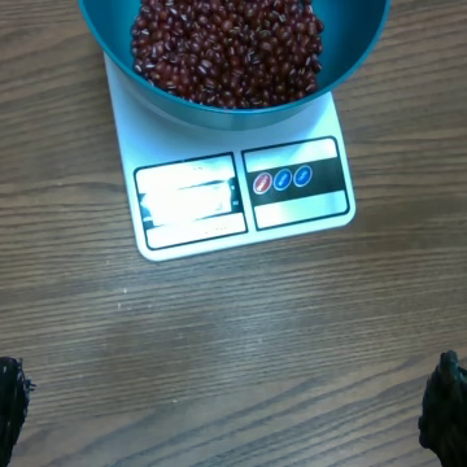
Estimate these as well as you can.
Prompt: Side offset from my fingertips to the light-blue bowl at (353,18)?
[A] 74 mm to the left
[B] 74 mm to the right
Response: B

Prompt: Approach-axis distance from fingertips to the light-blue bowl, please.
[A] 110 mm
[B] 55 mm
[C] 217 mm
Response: C

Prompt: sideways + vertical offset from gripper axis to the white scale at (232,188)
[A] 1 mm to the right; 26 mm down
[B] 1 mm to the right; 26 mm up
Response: A

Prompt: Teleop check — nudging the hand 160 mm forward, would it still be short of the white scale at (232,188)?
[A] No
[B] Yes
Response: B

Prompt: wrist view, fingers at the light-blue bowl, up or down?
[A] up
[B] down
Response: A

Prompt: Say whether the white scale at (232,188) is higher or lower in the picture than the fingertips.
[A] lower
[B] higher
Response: B

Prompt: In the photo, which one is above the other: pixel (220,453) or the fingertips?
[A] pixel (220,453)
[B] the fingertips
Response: B

